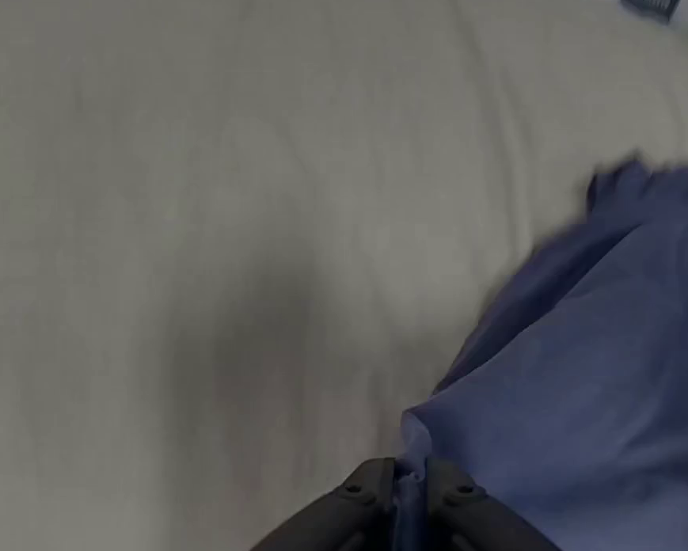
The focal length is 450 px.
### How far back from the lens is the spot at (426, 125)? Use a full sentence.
The spot at (426, 125) lies at roughly 37.8 cm from the camera.

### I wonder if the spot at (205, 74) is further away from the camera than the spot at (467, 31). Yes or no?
No

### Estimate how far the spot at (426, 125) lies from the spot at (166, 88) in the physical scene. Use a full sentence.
The spot at (166, 88) and the spot at (426, 125) sit about 24.1 cm from each other.

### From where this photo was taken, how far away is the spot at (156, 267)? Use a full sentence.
The spot at (156, 267) appears at a camera distance of 27.8 cm.

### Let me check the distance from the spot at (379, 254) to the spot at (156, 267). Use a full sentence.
Going straight from the spot at (379, 254) to the spot at (156, 267) covers 14.7 cm.

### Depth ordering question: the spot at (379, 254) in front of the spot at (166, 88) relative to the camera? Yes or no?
Yes

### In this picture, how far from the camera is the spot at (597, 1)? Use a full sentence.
The depth of the spot at (597, 1) is 70.3 cm.

